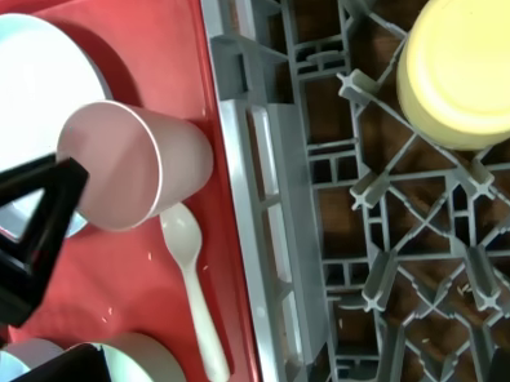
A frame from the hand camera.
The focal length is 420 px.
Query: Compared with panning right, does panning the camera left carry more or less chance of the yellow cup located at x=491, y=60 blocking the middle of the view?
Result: less
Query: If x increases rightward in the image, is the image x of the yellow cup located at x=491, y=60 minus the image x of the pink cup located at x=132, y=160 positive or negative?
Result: positive
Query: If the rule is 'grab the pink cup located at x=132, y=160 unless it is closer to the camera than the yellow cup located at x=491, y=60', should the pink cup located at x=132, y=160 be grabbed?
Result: yes
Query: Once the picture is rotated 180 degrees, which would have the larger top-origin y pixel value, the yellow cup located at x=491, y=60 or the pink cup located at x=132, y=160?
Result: the yellow cup
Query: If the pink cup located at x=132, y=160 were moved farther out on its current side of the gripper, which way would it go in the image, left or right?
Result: left
